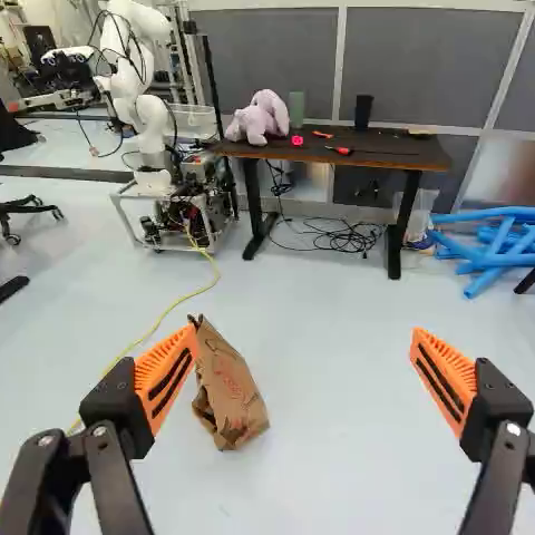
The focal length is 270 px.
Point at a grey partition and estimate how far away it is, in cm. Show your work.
Position in the image: (421, 66)
Edge pixels: (343, 61), (504, 71)
Span in the image = sqrt((504 - 343)^2 + (71 - 61)^2) = 161 px
Physical span: about 83.8 cm
Depth = focal length * physical span / span in the image = 270 * 83.8 / 161 = 140.5 cm
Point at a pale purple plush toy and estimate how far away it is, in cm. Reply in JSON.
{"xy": [259, 117], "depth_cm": 123.5}
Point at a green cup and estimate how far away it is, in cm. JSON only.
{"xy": [297, 108], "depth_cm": 152.4}
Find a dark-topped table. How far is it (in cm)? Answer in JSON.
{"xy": [385, 158], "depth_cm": 117.3}
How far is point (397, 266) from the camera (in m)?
1.55
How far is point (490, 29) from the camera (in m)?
1.24
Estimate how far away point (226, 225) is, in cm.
182.0
